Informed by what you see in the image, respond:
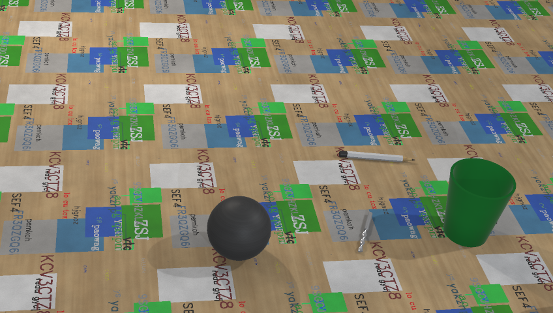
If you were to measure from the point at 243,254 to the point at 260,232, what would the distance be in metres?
0.03

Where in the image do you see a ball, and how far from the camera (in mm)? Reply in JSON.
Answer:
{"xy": [239, 228], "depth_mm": 807}

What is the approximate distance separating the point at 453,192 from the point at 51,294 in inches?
16.87

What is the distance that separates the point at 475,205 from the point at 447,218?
5.2cm

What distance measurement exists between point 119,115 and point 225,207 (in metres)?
0.28

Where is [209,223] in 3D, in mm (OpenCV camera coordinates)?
(-69, 69, 828)

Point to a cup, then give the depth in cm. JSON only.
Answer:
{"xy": [472, 209], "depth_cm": 86.4}

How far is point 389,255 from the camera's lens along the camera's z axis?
88.1 centimetres

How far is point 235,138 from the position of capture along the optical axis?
1.02 m

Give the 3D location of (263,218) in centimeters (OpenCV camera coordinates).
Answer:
(-1.4, 6.3, 82.1)

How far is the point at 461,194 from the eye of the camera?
862 millimetres

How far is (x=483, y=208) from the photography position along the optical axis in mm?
860

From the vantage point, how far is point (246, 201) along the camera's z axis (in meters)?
0.82

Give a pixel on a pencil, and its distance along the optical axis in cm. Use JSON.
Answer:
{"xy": [373, 156], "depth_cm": 101.1}

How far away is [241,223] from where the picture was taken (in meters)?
0.81

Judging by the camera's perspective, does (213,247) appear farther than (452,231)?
No

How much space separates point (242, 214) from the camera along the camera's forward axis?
2.662 feet

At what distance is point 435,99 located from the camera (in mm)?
1147

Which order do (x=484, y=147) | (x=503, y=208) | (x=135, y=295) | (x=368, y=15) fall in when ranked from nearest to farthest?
(x=135, y=295) → (x=503, y=208) → (x=484, y=147) → (x=368, y=15)

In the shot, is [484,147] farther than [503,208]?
Yes
